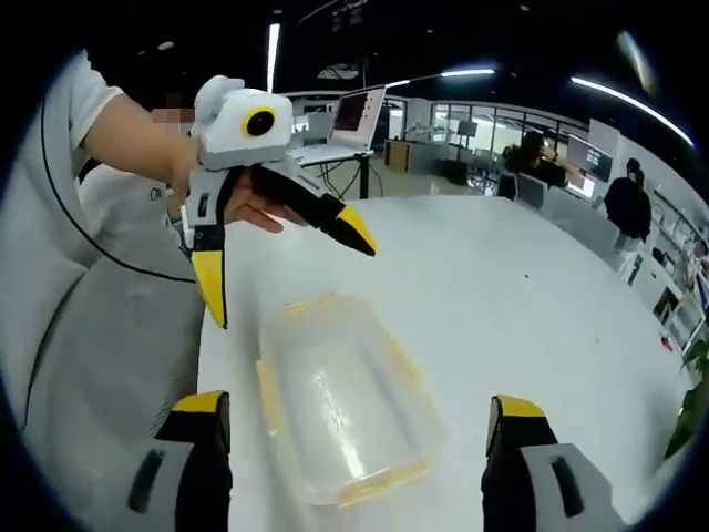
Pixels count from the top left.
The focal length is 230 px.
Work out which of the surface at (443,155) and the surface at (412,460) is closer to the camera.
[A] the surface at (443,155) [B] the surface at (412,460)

[B] the surface at (412,460)

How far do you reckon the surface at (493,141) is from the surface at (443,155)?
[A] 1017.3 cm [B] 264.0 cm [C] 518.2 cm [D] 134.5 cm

[D] 134.5 cm

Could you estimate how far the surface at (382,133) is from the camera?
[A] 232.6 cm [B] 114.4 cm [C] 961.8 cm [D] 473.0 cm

[D] 473.0 cm

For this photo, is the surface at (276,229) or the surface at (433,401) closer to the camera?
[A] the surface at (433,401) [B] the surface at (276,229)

[A] the surface at (433,401)

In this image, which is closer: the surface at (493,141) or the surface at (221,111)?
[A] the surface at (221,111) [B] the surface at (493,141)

[A] the surface at (221,111)

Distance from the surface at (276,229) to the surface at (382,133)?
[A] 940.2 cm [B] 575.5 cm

[B] 575.5 cm

